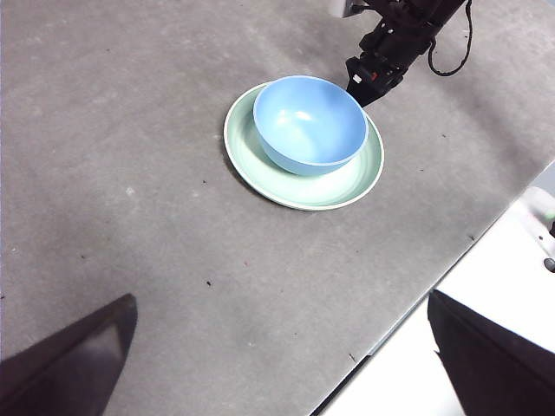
What's the depth of the point at [196, 100] in this frame?
Answer: Roughly 0.512 m
Which of the point at [177, 22] and the point at [357, 125] is the camera farther from?
Answer: The point at [177, 22]
Which of the two, the point at [414, 128] or the point at [99, 343], is further from the camera?
Answer: The point at [414, 128]
The point at [177, 308] or the point at [114, 47], which one's closer?
Answer: The point at [177, 308]
From the point at [177, 308], how far is the point at [196, 100]?
Answer: Roughly 0.273 m
